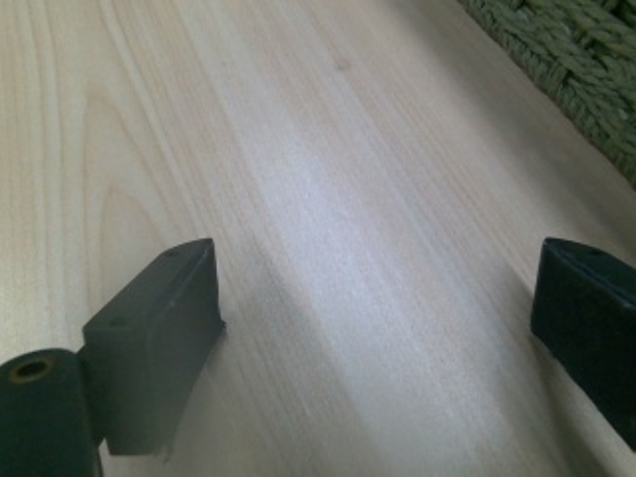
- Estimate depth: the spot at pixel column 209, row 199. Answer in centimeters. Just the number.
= 12.2
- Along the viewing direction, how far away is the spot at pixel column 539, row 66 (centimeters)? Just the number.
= 13.0
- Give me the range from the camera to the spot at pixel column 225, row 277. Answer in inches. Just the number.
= 4.3
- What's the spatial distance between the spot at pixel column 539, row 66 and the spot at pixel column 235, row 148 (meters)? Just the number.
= 0.097
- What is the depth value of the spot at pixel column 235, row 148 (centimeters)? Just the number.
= 13.1
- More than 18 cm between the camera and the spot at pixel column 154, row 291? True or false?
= false
